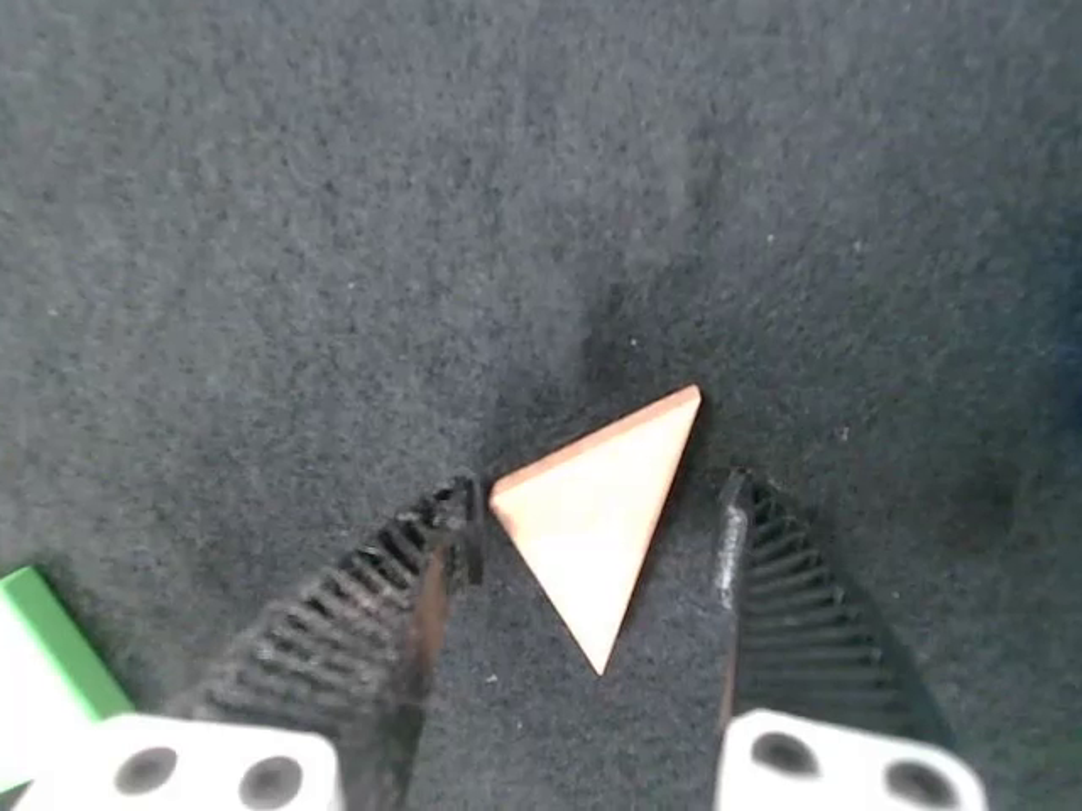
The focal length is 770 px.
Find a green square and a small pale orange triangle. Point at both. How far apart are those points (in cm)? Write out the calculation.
Green square: pixel (43, 678), depth: about 13.9 cm
Small pale orange triangle: pixel (595, 516), depth: about 12.1 cm
Gap across the image: about 10.4 cm
Depth gap = 13.9 - 12.1 = 1.8 cm
Total distance = sqrt(gap across the image^2 + depth gap^2) = sqrt(10.4^2 + 1.8^2) = 10.6 cm
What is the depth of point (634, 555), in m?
0.121
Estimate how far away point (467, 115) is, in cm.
10.8
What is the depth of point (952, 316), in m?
0.111
